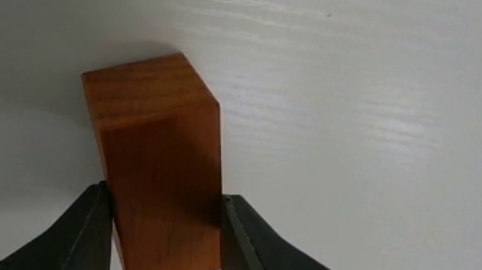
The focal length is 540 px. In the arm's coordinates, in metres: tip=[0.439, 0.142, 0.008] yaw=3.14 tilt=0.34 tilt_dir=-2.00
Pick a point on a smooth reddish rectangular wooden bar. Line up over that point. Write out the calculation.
Smooth reddish rectangular wooden bar: pixel (154, 110)
Spot straight below the gripper: (162, 201)
Offset right in the picture ≈ -0.002 m
Offset up in the picture ≈ 0.032 m
Picture right, in the arm's axes = (cos(yaw), sin(yaw)) = (cos(3.14), sin(3.14)) = (-1.000, 0.002)
Picture up, in the arm's axes = (-sin(yaw), cos(yaw)) = (-0.002, -1.000)
Move = offset right × picture right + offset up × picture up = -0.002 × (-1.000, 0.002) + 0.032 × (-0.002, -1.000) = (0.002, -0.032) m
Goal = tip + move = (0.439, 0.142) + (0.002, -0.032) = (0.441, 0.110) m
Distance to move = √(0.002² + (-0.032)²) = 0.032 m
Lined up already (within 0.02 m)? 0.032 ≥ 0.02, so no
